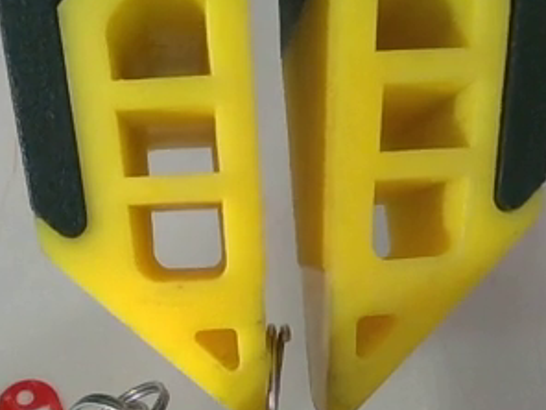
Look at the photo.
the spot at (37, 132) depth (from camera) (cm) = 8
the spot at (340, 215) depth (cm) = 8
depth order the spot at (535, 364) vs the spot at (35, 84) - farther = spot at (535, 364)
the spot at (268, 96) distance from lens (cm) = 35
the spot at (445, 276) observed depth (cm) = 9
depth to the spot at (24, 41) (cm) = 8
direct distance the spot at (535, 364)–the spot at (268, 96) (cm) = 17
